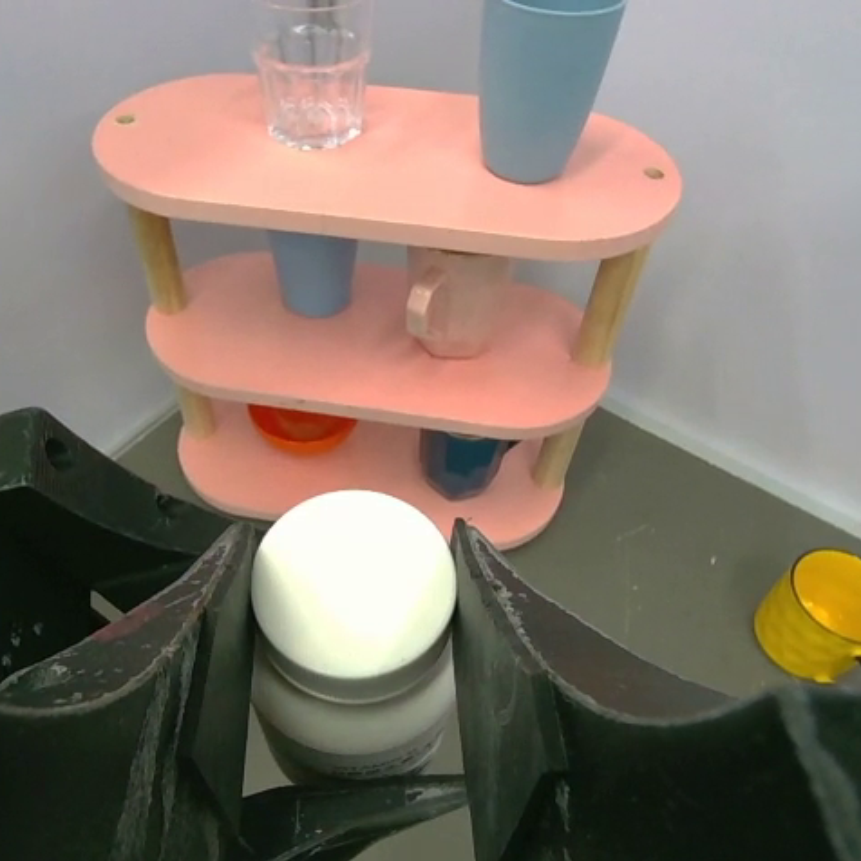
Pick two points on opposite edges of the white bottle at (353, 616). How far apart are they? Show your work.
Real size ≈ 6.0 cm
Endpoints: (351, 490), (356, 776)
Apparent size = √((356 − 351)² + (776 − 490)²) = 286 px
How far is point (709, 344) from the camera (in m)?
0.737
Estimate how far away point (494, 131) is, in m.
0.433
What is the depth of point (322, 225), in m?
0.432
